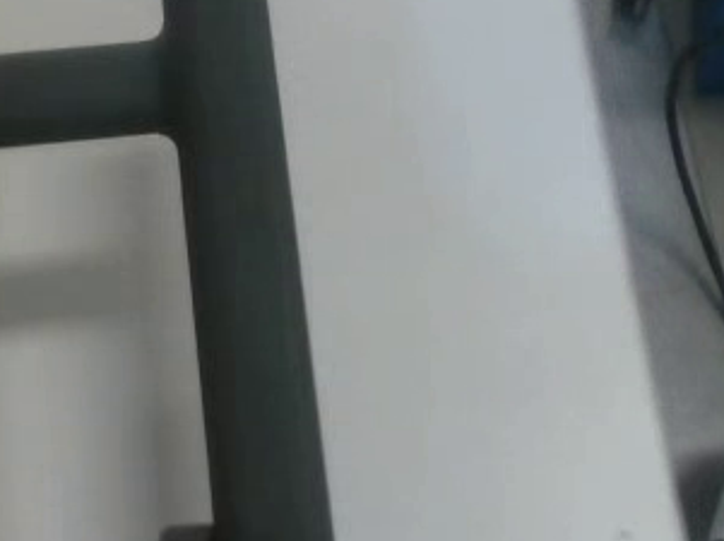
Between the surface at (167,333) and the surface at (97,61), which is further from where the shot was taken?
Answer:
the surface at (167,333)
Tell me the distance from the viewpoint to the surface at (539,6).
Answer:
about 29.2 centimeters
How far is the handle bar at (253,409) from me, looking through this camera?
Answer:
about 17.9 centimeters
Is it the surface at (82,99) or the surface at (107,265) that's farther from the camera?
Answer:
the surface at (107,265)
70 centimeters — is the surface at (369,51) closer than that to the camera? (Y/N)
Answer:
Y
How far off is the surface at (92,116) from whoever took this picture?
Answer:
about 20.1 centimeters
